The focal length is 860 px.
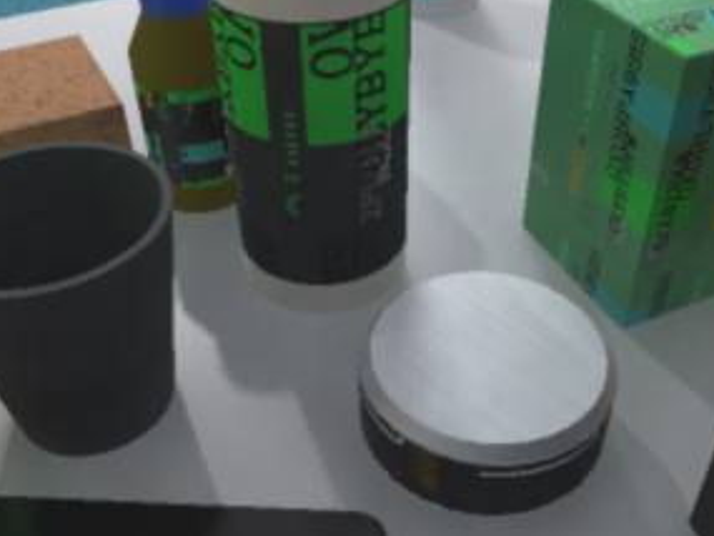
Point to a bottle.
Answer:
(181,83)

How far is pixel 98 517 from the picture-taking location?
0.882 feet

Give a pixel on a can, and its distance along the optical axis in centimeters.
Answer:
(484,394), 26.7 centimeters

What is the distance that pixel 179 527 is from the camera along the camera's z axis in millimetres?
265

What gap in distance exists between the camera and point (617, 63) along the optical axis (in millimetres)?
290

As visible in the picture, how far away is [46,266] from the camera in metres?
0.31

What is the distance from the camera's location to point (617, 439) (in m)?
0.29
